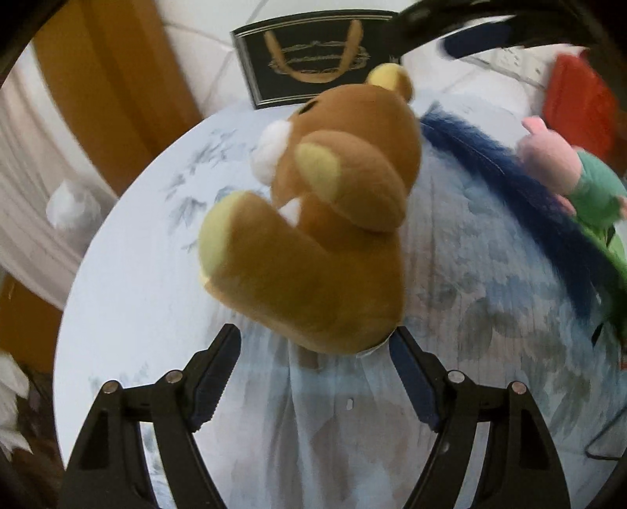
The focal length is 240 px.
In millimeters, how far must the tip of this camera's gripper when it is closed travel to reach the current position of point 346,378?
43

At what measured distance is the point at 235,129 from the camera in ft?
1.129

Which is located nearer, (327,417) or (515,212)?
(327,417)

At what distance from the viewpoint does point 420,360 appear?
8.1 centimetres

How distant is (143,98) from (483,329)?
68.5cm

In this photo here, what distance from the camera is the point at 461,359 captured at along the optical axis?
12.6cm

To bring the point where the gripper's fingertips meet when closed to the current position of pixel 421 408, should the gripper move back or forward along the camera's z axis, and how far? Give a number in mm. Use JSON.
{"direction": "back", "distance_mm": 61}

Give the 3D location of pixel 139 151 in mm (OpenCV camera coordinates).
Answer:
(-434, -284, 443)

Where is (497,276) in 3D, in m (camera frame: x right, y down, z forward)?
(0.147, 0.010, 0.150)

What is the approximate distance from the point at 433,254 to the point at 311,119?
0.132 meters

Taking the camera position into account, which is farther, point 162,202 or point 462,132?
point 162,202

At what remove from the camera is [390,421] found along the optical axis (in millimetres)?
116

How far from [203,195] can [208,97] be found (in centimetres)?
41.0

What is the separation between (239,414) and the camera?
132 millimetres

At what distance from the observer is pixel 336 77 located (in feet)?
0.998

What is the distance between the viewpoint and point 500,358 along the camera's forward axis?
0.118 meters

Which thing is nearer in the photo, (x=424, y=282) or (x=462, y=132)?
(x=424, y=282)

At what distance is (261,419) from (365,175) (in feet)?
0.491

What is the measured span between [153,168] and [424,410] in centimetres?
48.4

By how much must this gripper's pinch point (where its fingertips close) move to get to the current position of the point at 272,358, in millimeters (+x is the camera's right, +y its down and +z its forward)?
(-26, 29, 20)

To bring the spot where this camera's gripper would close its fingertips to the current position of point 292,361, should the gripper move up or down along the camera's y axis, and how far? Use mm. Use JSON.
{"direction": "down", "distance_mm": 29}

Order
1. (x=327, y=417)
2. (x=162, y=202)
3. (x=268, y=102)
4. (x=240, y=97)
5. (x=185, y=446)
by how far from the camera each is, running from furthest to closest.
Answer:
(x=240, y=97) → (x=268, y=102) → (x=162, y=202) → (x=327, y=417) → (x=185, y=446)

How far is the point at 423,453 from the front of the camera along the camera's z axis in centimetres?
9.9

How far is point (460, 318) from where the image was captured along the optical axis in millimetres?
140

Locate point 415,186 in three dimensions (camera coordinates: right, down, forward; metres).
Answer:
(0.101, -0.075, 0.210)

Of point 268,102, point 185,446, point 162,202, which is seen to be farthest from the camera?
point 268,102

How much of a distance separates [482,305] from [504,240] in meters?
0.074
